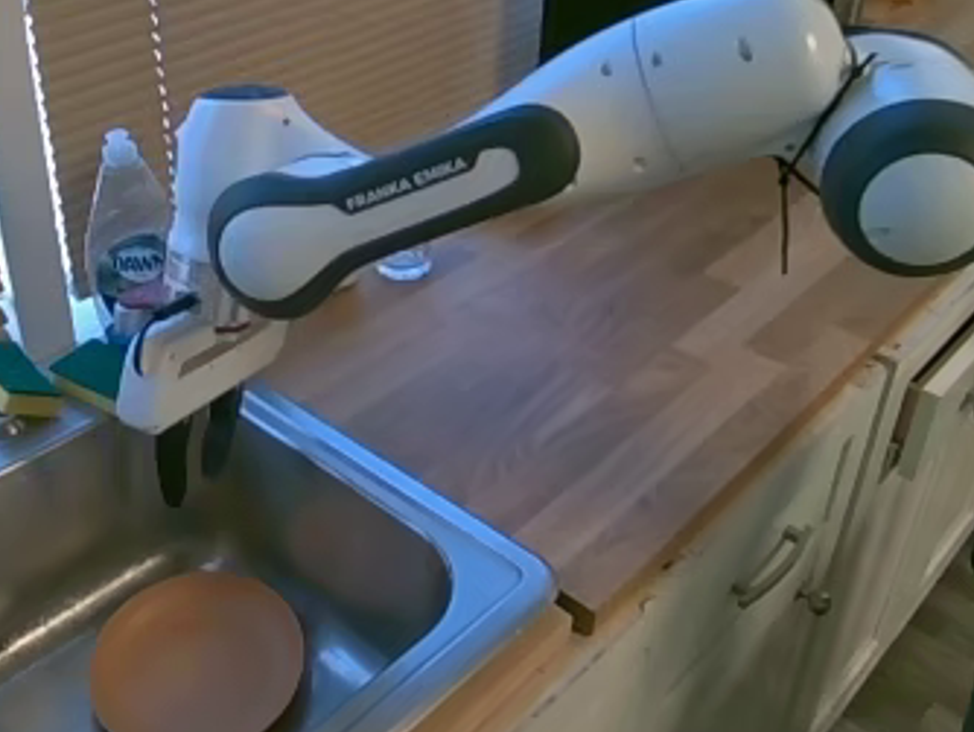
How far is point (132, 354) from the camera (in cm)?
87.8
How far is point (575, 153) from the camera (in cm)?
73.0
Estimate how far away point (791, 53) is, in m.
0.703
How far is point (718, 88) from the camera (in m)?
0.717
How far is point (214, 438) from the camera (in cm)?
101.2
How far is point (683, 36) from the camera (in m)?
0.723
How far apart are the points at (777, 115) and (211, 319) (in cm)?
43.2
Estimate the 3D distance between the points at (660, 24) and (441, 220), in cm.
18.3
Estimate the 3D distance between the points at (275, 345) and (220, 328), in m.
0.115
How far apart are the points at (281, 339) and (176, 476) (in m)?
0.153
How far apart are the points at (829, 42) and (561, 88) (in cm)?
15.9
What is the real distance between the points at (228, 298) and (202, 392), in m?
0.086
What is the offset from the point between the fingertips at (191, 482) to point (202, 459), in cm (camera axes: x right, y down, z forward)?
0.8, -1.7, 1.9
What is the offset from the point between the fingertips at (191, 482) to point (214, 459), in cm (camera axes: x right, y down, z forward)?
1.9, -1.8, 1.2
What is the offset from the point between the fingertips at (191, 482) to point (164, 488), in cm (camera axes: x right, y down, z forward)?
-1.9, 0.0, -2.5
